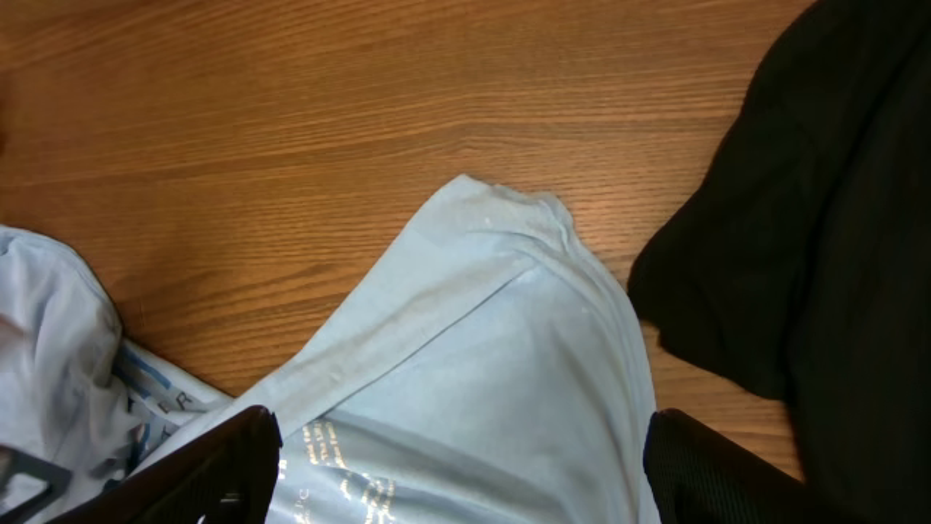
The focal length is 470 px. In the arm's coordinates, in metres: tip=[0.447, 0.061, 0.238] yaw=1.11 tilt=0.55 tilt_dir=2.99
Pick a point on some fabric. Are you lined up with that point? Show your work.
Fabric: at (780, 283)
Where the gripper would land: (526, 340)
Error right in the picture ≈ 0.157 m
Error up in the picture ≈ 0.040 m
Picture right, in the arm's axes = (cos(yaw), sin(yaw)) = (cos(1.11), sin(1.11)) = (0.445, 0.896)
Picture up, in the arm's axes = (-sin(yaw), cos(yaw)) = (-0.896, 0.445)
Move = error right × picture right + error up × picture up = 0.157 × (0.445, 0.896) + 0.040 × (-0.896, 0.445) = (0.034, 0.158) m
Goal = tip + move = (0.447, 0.061) + (0.034, 0.158) = (0.481, 0.219) m
Length of the move = √(0.034² + 0.158²) = 0.162 m
Lined up (within 0.02 m)? 0.162 ≥ 0.02, so no
